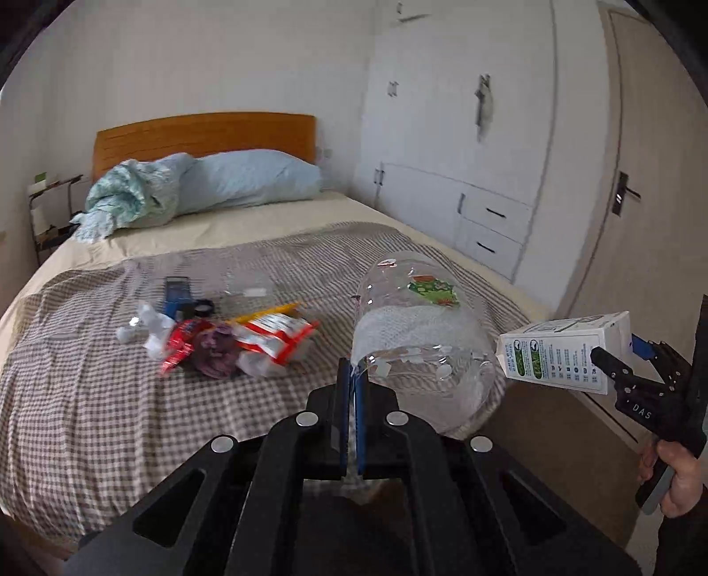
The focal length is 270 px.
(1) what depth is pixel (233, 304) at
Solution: 0.57 m
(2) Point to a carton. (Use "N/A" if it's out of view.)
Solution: (562, 355)
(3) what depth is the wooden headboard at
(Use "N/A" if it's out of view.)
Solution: 1.46 m
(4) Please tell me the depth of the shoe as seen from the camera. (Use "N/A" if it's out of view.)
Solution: N/A
